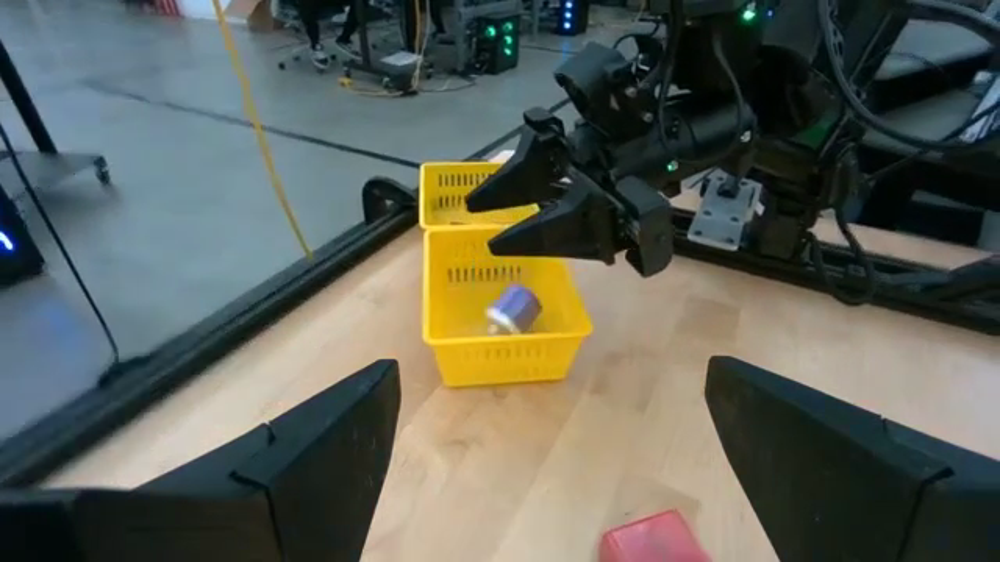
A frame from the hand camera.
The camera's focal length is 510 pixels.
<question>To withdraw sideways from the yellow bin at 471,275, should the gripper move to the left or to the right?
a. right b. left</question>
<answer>a</answer>
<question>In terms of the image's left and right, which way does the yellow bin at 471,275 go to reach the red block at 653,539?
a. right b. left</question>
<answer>a</answer>
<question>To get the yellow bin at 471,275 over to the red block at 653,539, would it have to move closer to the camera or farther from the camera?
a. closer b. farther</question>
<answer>a</answer>
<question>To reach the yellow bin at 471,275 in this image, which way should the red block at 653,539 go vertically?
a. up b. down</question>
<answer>a</answer>
